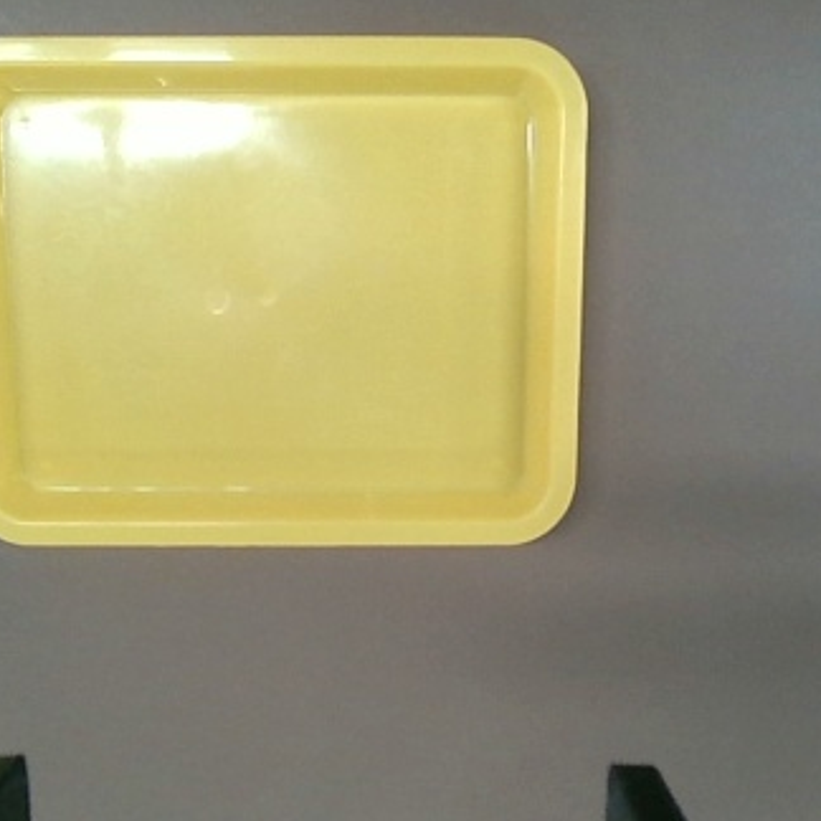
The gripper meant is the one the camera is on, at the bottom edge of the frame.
In the gripper's forward direction, the gap from the tips to the yellow tray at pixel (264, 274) measures 0.386 m.
To line the gripper up with the yellow tray, it needs to move 0.055 m to the left.
In the eye-in-hand camera, the up/down gap between the gripper's aim and the yellow tray is 0.097 m up.
